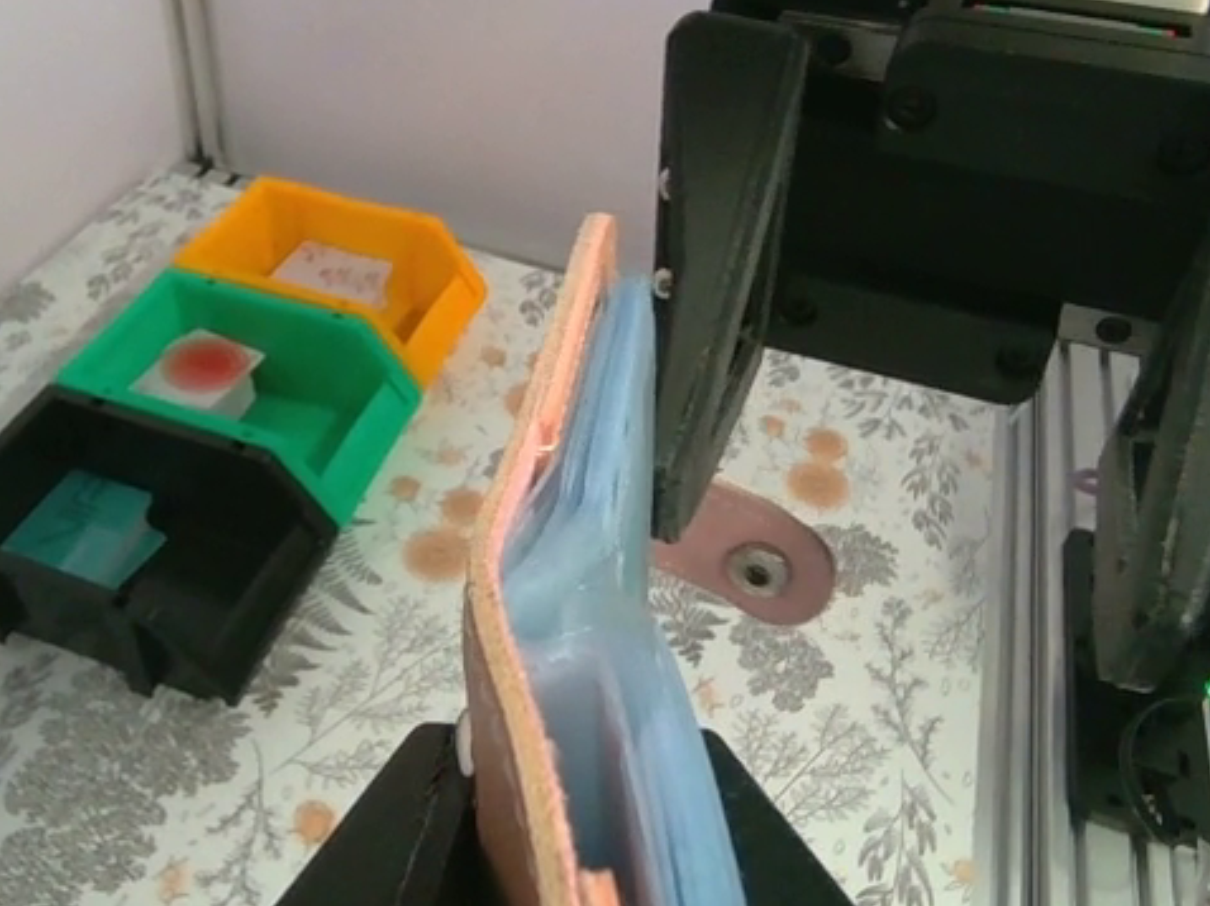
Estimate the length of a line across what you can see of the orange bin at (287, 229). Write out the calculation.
Real size ≈ 18.4 cm
Opposite edges: (232, 205), (468, 323)
Size in pixels = √((468 − 232)² + (323 − 205)²) = 264 px
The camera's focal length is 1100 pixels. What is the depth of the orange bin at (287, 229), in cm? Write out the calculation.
Depth = focal length × real size ÷ size in pixels = 1100 × 18.4 ÷ 264 = 76.7 cm
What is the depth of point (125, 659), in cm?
54.5
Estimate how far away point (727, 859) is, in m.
0.065
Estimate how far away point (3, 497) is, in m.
0.591
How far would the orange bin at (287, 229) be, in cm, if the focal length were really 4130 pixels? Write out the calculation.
Depth = focal length × real size ÷ size in pixels = 4130 × 18.4 ÷ 264 = 287.8 cm
